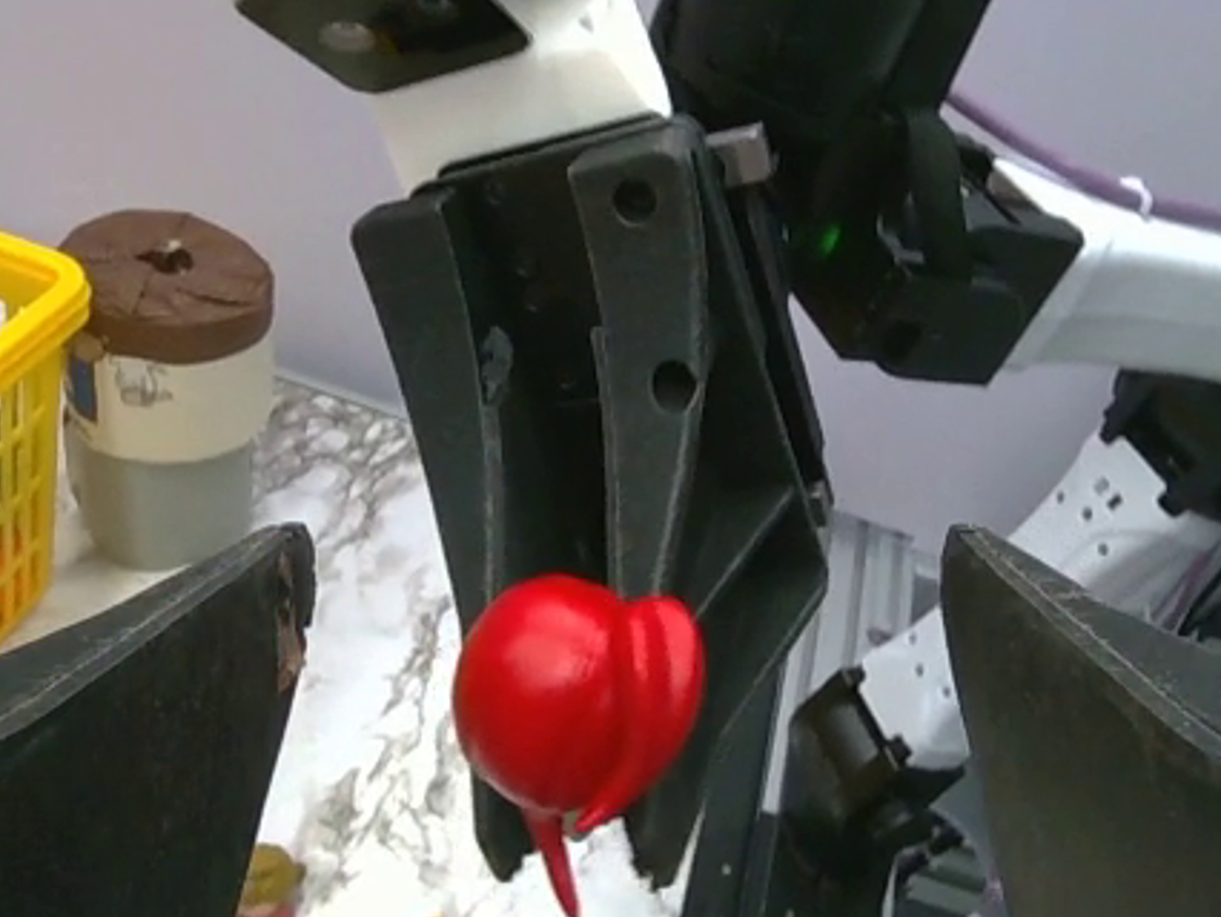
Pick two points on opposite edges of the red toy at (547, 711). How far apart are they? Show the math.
Physical size: about 3.2 cm
Edges: (461, 657), (655, 779)
Size in the image = sqrt((655 - 461)^2 + (779 - 657)^2) = 229 px
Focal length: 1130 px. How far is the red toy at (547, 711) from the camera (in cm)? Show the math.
Distance from the camera = focal length * physical size / size in the image = 1130 * 3.2 / 229 = 15.8 cm
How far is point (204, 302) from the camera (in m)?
0.614
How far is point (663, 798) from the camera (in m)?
0.185
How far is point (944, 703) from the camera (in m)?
0.570
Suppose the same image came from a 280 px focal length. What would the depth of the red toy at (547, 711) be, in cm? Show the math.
Distance from the camera = focal length * physical size / size in the image = 280 * 3.2 / 229 = 3.9 cm
